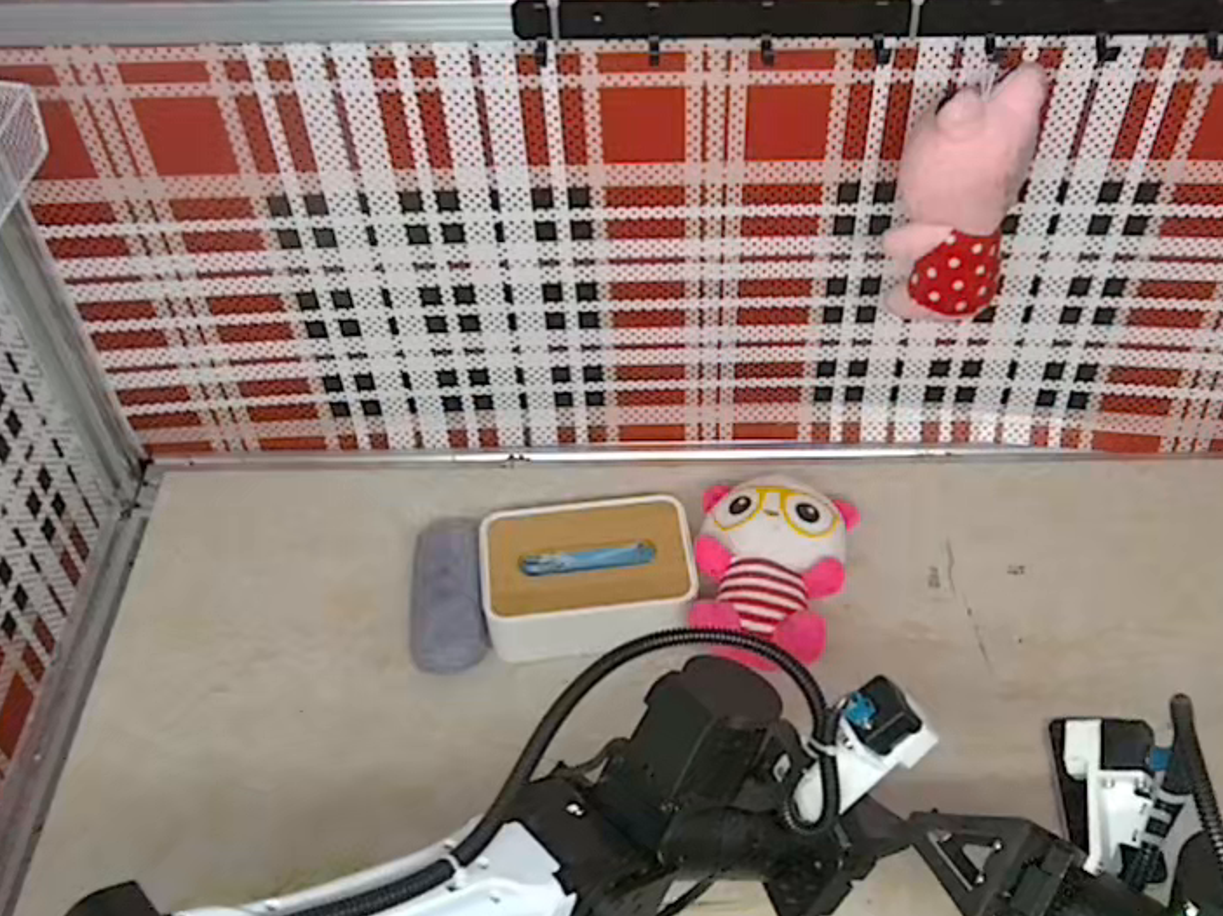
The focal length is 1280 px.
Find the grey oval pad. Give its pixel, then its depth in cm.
(450, 633), 107.3 cm
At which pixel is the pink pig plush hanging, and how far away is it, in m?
(946, 258), 0.994 m
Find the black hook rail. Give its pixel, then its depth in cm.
(997, 20), 89.0 cm
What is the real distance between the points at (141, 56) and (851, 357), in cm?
65.1
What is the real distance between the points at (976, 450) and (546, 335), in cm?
44.9
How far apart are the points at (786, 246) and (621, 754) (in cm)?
61.0
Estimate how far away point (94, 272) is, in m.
1.099
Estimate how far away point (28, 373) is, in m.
1.115
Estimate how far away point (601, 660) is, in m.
0.701
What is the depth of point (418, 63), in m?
0.966
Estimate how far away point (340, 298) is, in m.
1.141
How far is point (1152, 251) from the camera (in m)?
1.116
